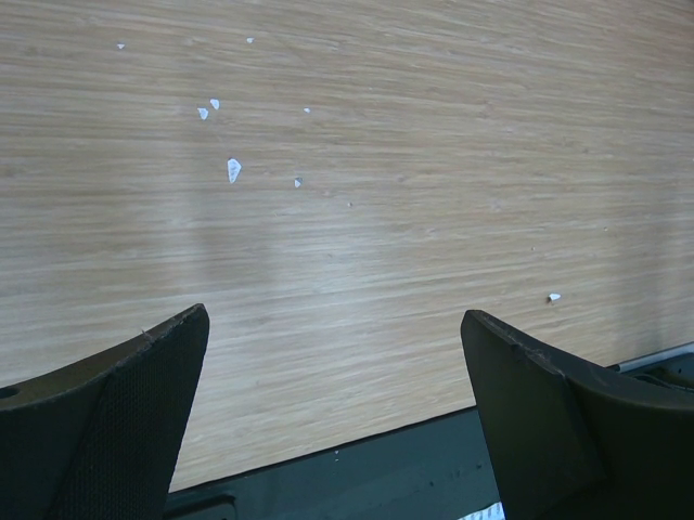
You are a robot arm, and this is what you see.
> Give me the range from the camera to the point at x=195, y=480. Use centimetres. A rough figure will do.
About 30 centimetres from the camera.
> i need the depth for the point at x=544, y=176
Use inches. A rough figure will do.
That's 17 inches.
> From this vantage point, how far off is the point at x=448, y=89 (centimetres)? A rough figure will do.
Around 36 centimetres.
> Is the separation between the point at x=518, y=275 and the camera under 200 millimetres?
No.
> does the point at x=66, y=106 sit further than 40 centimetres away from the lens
No.
